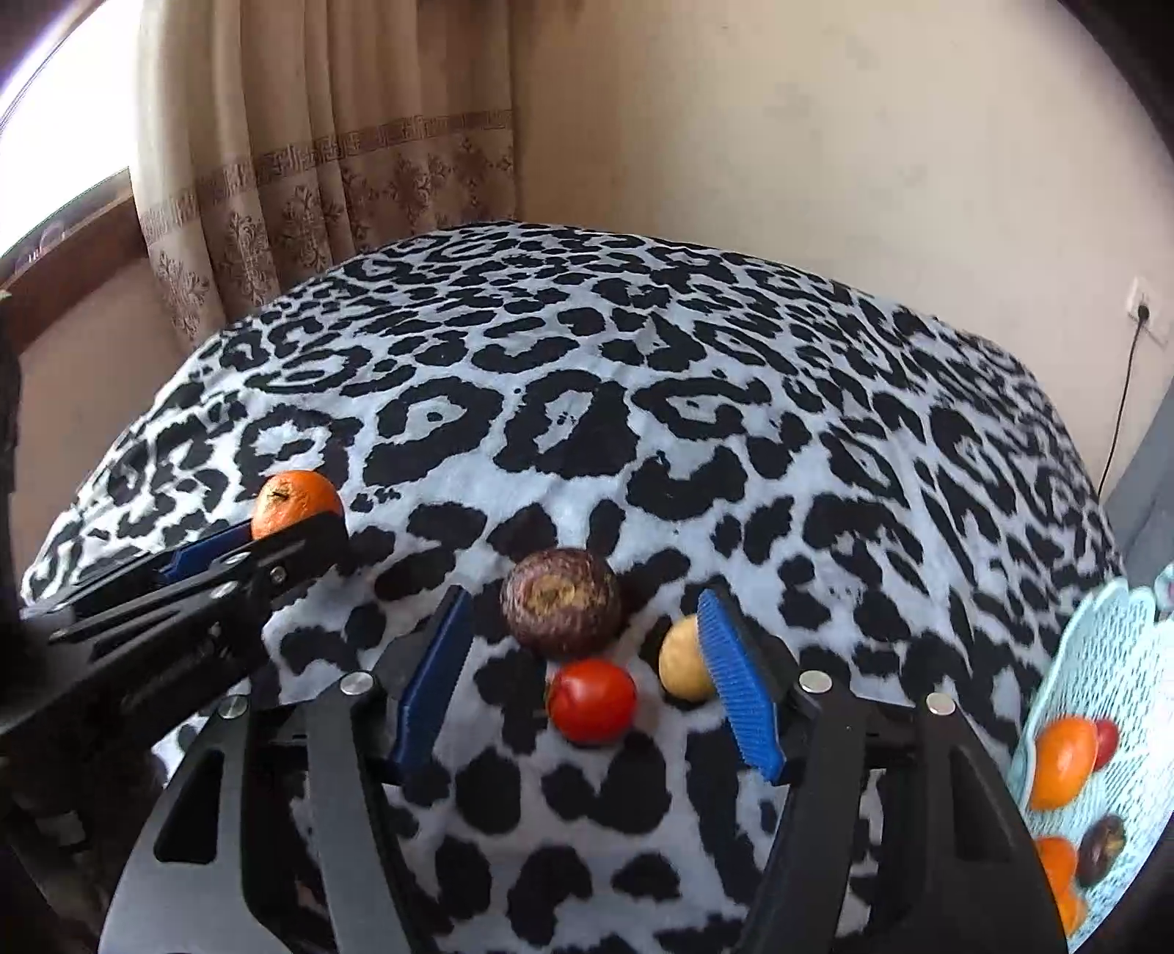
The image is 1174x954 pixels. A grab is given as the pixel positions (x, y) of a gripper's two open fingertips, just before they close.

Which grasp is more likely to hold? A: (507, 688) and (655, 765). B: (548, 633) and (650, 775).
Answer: A

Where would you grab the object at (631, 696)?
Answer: [[524, 682], [660, 734]]

